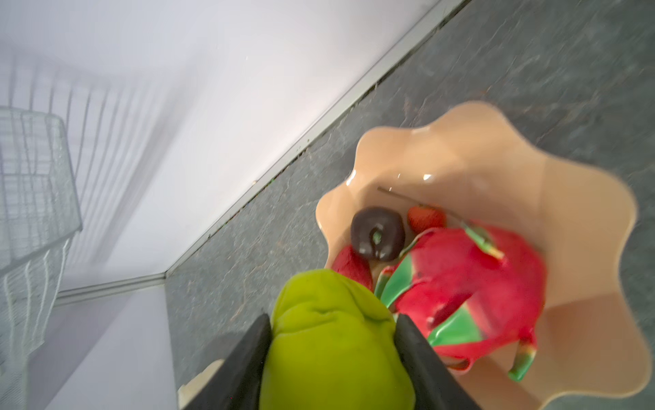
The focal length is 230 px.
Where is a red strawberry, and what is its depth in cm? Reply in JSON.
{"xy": [424, 218], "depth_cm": 22.8}
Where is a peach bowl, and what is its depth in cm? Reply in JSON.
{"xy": [465, 163], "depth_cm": 21.6}
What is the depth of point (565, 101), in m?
0.198
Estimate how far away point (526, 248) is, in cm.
16.4
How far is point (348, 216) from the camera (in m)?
0.279
